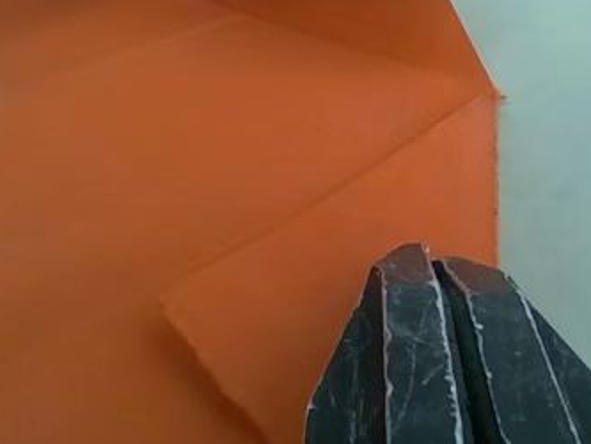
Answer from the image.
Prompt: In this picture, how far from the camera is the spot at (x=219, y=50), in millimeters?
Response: About 145 millimeters

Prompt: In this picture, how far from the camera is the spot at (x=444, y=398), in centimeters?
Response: About 6.3 centimeters

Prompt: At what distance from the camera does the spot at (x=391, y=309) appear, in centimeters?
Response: About 7.4 centimeters

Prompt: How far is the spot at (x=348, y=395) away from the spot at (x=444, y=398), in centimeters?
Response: About 0.9 centimeters

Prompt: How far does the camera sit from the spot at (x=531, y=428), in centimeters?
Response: About 6.0 centimeters

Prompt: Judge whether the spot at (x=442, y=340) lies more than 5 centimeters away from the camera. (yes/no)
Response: Yes

